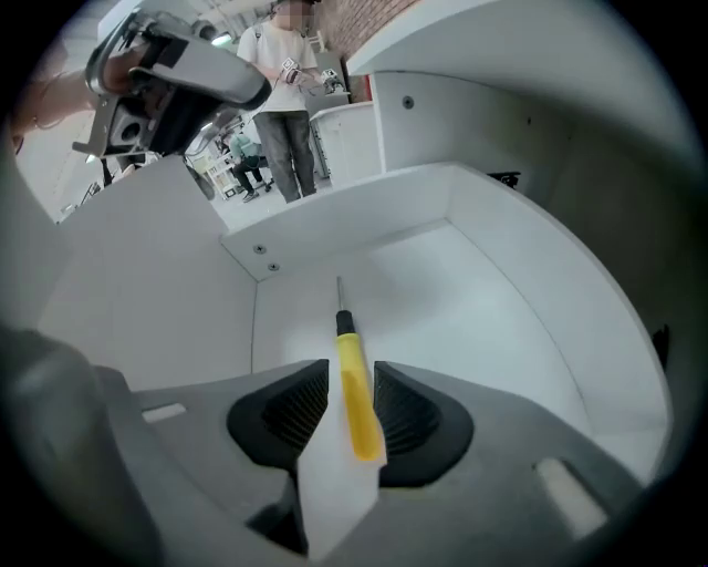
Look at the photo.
Is it the case that the surface at (392, 353) is closer to the camera than the surface at (384, 264)?

Yes

Looking at this photo, is the yellow handle at (355, 388) or the drawer floor at (465, 299) farther from where the picture was taken?

The drawer floor

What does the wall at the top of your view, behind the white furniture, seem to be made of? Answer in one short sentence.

It seems to be made of reddish-brown bricks.

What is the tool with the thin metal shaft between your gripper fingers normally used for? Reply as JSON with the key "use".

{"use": "turning screws"}

Please report the distance between the lens and the surface at (487, 274). I need it in cm. Roughly is fine.

16 cm

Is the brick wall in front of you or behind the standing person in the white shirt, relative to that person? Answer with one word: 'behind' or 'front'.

Behind

